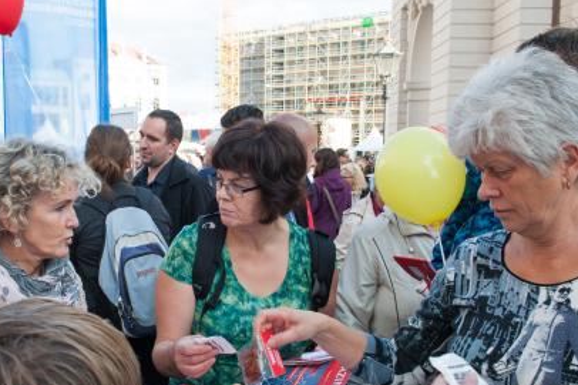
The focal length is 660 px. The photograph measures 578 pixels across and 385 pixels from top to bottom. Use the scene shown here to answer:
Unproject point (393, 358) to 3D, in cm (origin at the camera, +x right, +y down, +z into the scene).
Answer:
(37, 59, 238)

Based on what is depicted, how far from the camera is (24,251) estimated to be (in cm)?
260

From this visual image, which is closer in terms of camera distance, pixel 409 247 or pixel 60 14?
pixel 409 247

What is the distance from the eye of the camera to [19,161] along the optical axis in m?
2.58

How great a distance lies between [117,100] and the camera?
59446 mm

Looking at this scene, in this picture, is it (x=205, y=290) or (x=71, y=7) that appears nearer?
(x=205, y=290)

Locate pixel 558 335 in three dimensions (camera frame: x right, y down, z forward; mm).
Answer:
(726, 393, 1882)

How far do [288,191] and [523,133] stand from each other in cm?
134

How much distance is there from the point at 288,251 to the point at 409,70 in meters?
26.2

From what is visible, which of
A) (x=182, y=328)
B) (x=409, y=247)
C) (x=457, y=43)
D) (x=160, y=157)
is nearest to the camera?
(x=182, y=328)

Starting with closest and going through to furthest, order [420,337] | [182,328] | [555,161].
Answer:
[555,161]
[420,337]
[182,328]

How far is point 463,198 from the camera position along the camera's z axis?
3443 millimetres

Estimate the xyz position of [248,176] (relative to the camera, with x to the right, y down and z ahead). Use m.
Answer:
(-0.19, -0.07, 2.99)

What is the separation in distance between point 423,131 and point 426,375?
1380mm

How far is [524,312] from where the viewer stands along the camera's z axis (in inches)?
76.8

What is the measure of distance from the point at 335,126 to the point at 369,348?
3840cm

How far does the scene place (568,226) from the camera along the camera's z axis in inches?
77.3

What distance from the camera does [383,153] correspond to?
344cm

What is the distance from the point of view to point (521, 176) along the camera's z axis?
6.29 feet

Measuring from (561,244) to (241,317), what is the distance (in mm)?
1368

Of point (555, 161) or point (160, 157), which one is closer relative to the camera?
point (555, 161)

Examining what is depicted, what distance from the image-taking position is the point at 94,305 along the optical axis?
414cm

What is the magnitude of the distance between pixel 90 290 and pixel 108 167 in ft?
2.87
